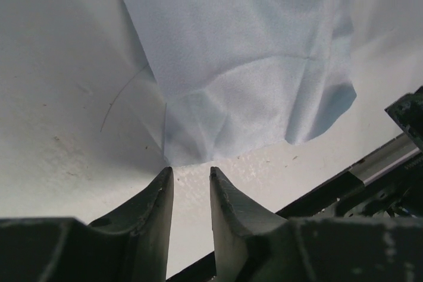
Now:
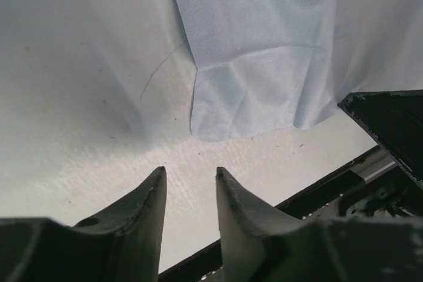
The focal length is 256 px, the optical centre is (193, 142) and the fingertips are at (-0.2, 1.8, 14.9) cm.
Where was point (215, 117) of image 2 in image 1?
[192, 143]
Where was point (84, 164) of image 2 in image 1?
[44, 203]
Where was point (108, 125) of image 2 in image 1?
[65, 161]
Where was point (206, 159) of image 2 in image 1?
[186, 184]
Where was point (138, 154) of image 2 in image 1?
[107, 187]
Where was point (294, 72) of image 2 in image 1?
[284, 84]
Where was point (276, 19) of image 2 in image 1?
[261, 27]
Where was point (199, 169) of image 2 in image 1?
[180, 194]
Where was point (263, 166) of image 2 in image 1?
[252, 182]
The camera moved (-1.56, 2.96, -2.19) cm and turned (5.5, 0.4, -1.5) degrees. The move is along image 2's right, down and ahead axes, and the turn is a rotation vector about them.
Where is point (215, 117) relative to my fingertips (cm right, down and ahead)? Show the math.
Same point in image 1: (192, 143)
Lens distortion: small
Corrected for the turn = (192, 143) rotated by (-5.5, -0.4, 1.5) degrees = (190, 168)
Parallax in y = 168 − 117 = 51 px
Pixels from centre = 168 − 142 = 26 px
Depth = (focal length × move down − pixels from centre × move ahead) ÷ parallax = (256 × 2.96 − 26 × (-2.19)) ÷ 51 = (757.76 − (-56.94)) ÷ 51 = 814.7 ÷ 51 = 16.0 cm
Right of the camera = (x − centre x) × depth ÷ focal length = (215 − 193) × 16.0 ÷ 256 = 1.4 cm
Down from the camera = (y − centre y) × depth ÷ focal length = (117 − 142) × 16.0 ÷ 256 = -1.6 cm
From the fingertips = (right, down, depth) − fingertips = (1.4, -1.6, 16.0) − (-0.2, 1.8, 14.9) = (1.6, -3.4, 1.1) cm
Would closing now pinch that exact spot? no
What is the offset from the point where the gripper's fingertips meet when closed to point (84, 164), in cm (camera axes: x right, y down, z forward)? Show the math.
Same point in image 1: (44, 203)
Lens distortion: small
Corrected for the turn = (44, 203) rotated by (-5.5, -0.4, 1.5) degrees = (36, 226)
Parallax in y = 226 − 164 = 62 px
Pixels from centre = 226 − 142 = 84 px
Depth = (focal length × move down − pixels from centre × move ahead) ÷ parallax = (256 × 2.96 − 84 × (-2.19)) ÷ 62 = (757.76 − (-183.96)) ÷ 62 = 941.72 ÷ 62 = 15.2 cm
Right of the camera = (x − centre x) × depth ÷ focal length = (84 − 193) × 15.2 ÷ 256 = -6.5 cm
Down from the camera = (y − centre y) × depth ÷ focal length = (164 − 142) × 15.2 ÷ 256 = 1.3 cm
From the fingertips = (right, down, depth) − fingertips = (-6.5, 1.3, 15.2) − (-0.2, 1.8, 14.9) = (-6.3, -0.5, 0.3) cm
Would closing now pinch that exact spot? no
